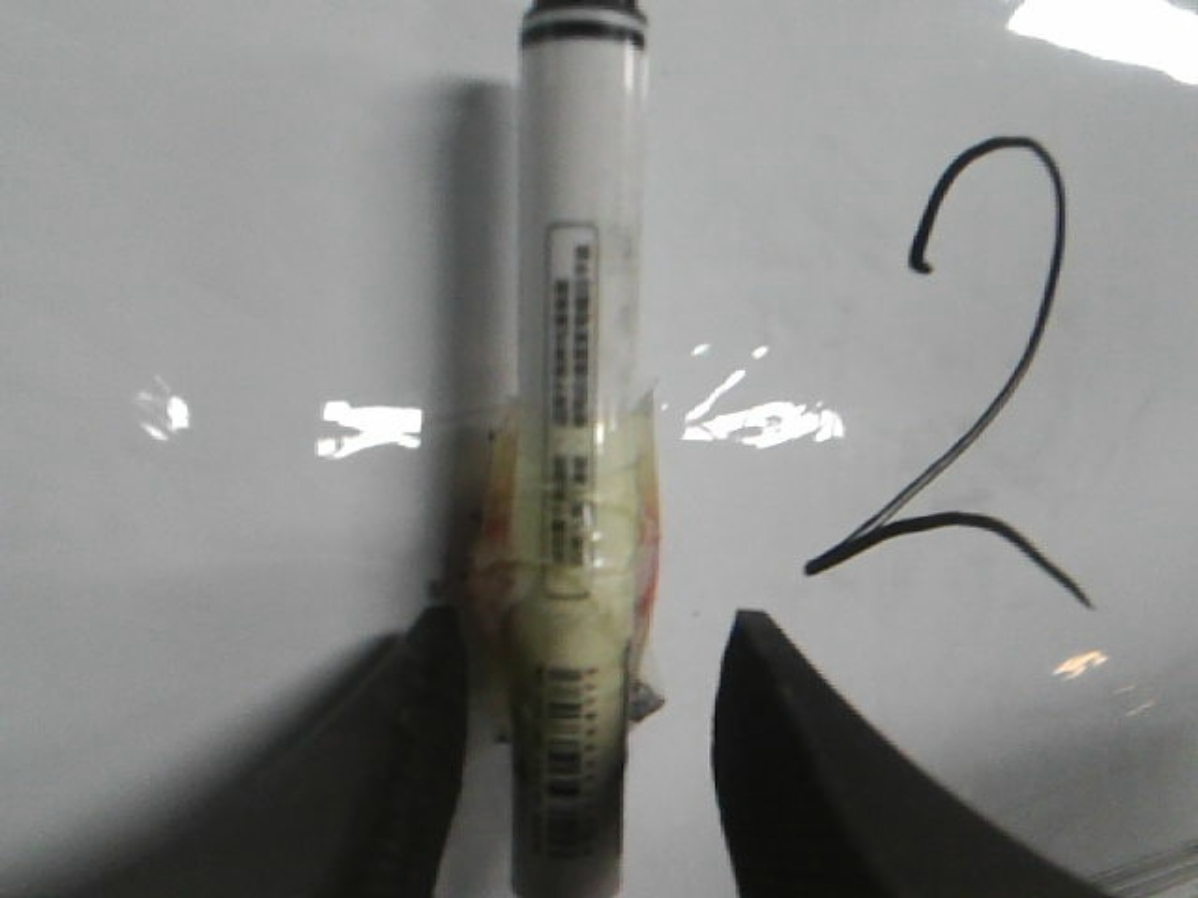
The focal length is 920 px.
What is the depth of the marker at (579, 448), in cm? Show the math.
Physical span: about 1.5 cm
Edge pixels: (519, 447), (639, 450)
Span in the image = sqrt((639 - 519)^2 + (450 - 447)^2) = 120 px
Depth = focal length * physical span / span in the image = 920 * 1.5 / 120 = 11.5 cm
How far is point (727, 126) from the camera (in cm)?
14.1
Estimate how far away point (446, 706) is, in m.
0.095
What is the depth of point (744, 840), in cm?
10.1
